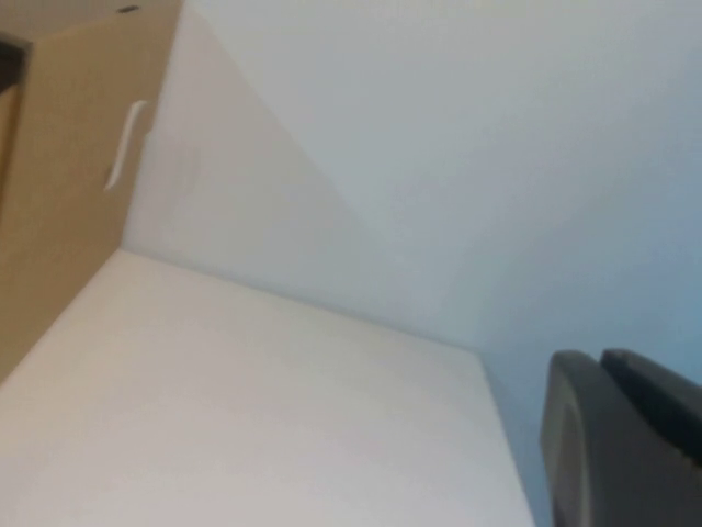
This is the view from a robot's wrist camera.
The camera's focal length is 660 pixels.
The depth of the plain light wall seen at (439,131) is 0.731 meters.
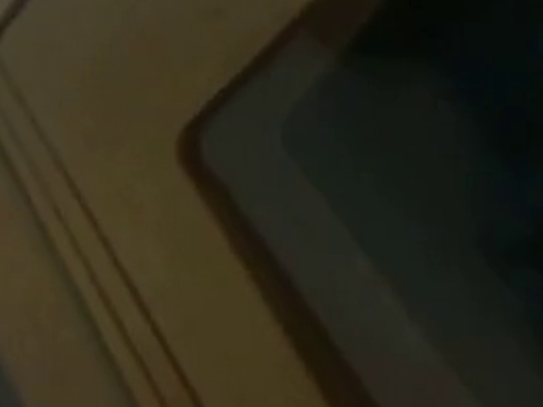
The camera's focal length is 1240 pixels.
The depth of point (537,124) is 0.208 meters.
